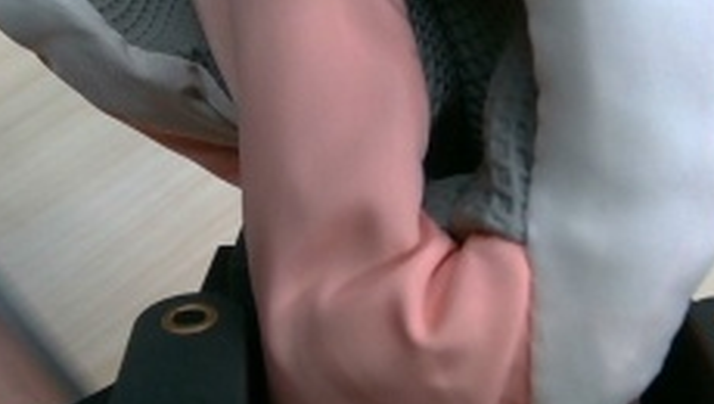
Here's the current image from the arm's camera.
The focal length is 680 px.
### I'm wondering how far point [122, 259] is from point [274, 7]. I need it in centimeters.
22.3 centimeters

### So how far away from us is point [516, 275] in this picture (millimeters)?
66 millimeters

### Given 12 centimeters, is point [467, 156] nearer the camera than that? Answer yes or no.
yes

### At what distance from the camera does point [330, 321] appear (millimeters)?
68 millimeters

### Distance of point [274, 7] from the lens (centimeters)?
6.6 centimeters

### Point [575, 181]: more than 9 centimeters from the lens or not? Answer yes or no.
no

